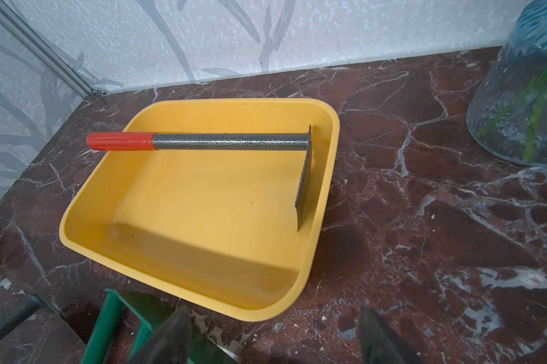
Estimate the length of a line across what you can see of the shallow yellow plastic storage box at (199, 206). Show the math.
True size ≈ 25.1 cm
Endpoints: (168, 292), (240, 98)
Size in the image = √((240 - 168)² + (292 - 98)²) = 207 px
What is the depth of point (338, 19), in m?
0.39
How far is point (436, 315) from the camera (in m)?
0.21
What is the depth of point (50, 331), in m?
0.31
